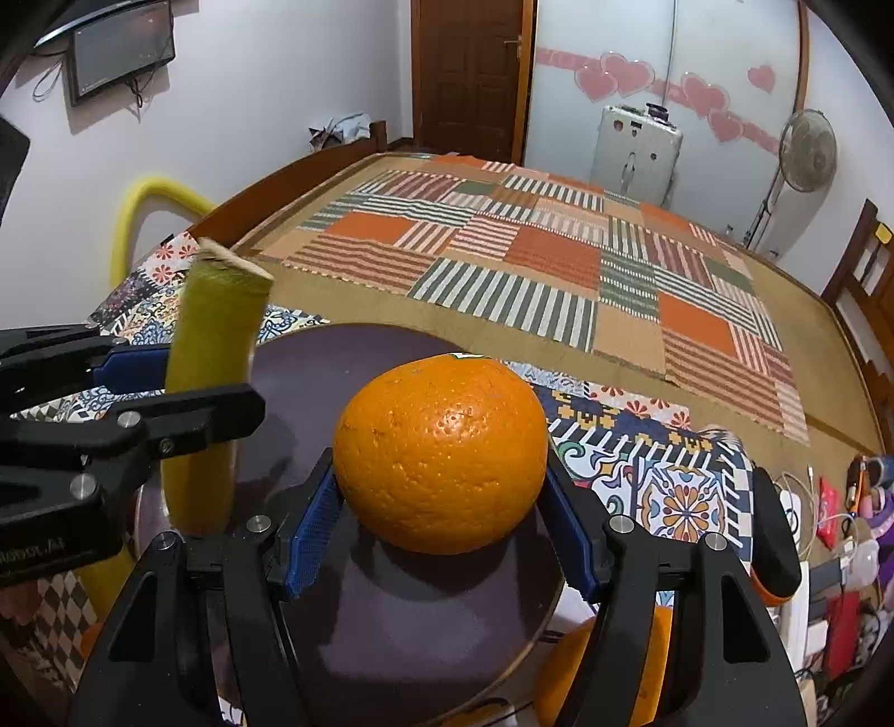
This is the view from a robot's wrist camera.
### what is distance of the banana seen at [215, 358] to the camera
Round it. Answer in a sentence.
Judging by eye, the banana seen at [215, 358] is 9 cm from the camera.

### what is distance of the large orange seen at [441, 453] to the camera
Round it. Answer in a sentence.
Judging by eye, the large orange seen at [441, 453] is 8 cm from the camera.

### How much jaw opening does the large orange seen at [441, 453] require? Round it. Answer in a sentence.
Measured across, the large orange seen at [441, 453] comes to 6 cm.

